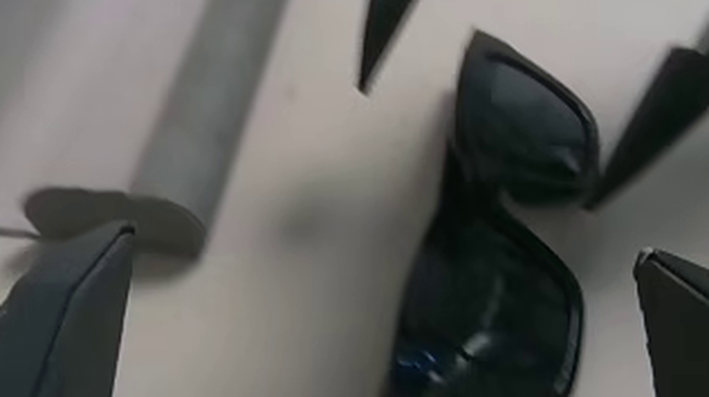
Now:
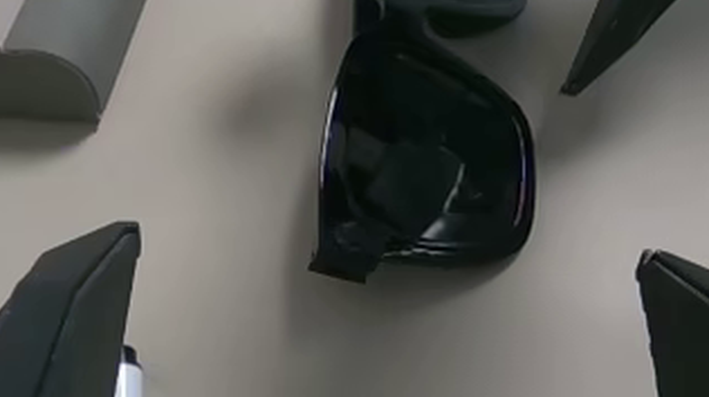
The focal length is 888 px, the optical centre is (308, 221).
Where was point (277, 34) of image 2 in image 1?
[357, 183]
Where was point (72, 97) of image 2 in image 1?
[181, 235]
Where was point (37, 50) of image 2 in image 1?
[157, 196]
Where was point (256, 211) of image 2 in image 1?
[341, 351]
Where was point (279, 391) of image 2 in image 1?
out of view
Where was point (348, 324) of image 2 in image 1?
out of view
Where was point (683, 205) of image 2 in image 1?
hidden
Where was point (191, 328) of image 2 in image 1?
out of view
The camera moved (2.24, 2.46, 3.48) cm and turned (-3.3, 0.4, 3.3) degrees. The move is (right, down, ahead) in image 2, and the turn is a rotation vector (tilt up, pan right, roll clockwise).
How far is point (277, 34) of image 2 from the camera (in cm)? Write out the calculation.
In image 1: (357, 183)
Lens distortion: small
With the camera's turn undone = (357, 183) rotated by (3.3, -0.4, -3.3) degrees = (347, 129)
Disparity in y = 129 − 34 = 95 px
Pixels from centre = 129 − 221 = -92 px
Depth = (focal length × move down − pixels from centre × move ahead) / disparity = (888 × 2.46 − (-92) × 3.48) / 95 = (2184.48 − (-320.16)) / 95 = 2504.64 / 95 = 26.4 cm
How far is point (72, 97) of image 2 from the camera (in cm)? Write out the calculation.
In image 1: (181, 235)
Lens distortion: small
With the camera's turn undone = (181, 235) rotated by (3.3, -0.4, -3.3) degrees = (174, 191)
Disparity in x = 174 − 72 = 102 px
Pixels from centre = 174 − 308 = -134 px
Depth = (focal length × move right − pixels from centre × move ahead) / disparity = (888 × 2.24 − (-134) × 3.48) / 102 = (1989.12 − (-466.32)) / 102 = 2455.44 / 102 = 24.1 cm
